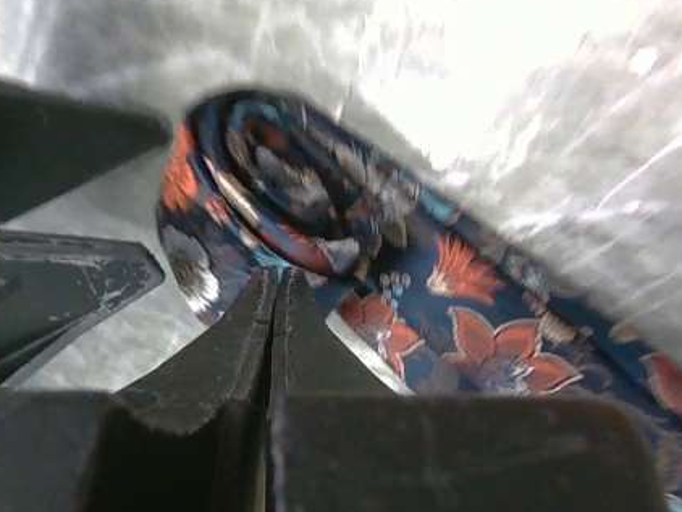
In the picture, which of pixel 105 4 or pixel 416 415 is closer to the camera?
pixel 416 415

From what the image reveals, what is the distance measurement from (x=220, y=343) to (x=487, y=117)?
0.348ft

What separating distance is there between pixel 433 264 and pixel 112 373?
18.3 cm

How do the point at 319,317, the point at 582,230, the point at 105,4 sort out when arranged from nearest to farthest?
the point at 319,317, the point at 582,230, the point at 105,4

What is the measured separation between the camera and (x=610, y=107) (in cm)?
15.6

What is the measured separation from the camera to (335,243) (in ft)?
0.581

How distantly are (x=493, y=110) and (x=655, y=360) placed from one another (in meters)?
0.076

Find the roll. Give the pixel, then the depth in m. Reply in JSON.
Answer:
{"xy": [267, 184], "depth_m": 0.178}

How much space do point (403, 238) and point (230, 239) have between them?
49mm

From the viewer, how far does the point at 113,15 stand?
22.4 cm

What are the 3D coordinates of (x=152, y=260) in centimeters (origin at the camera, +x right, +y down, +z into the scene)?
(-5.1, 0.1, 17.0)

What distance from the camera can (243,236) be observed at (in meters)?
0.172

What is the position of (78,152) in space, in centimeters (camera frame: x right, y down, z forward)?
(-9.4, -3.7, 22.0)

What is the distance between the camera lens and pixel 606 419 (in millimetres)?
35

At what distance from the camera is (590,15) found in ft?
0.496

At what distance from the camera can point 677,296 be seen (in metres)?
0.164

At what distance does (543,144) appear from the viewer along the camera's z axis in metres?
0.167

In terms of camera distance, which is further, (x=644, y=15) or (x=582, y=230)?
(x=582, y=230)
